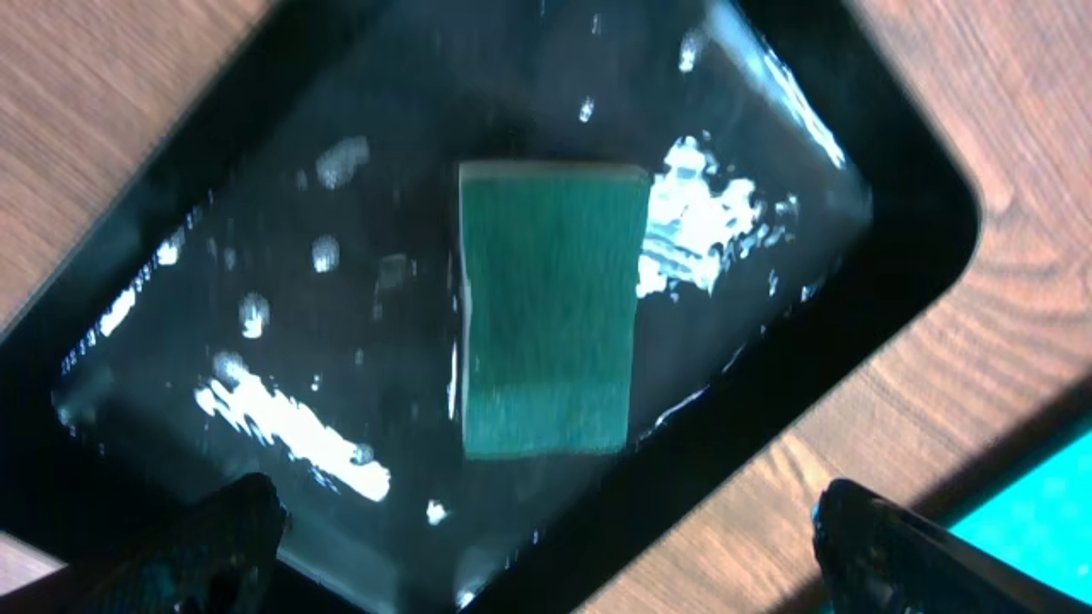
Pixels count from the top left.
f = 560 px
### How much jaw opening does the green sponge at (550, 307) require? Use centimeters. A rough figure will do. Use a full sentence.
A grasp on the green sponge at (550, 307) requires a jaw opening of about 5 centimeters.

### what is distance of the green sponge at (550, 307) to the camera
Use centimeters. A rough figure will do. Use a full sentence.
The green sponge at (550, 307) sits 17 centimeters from the camera.

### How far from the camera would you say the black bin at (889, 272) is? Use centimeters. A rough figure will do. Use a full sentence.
The distance between the lens and the black bin at (889, 272) is 19 centimeters.

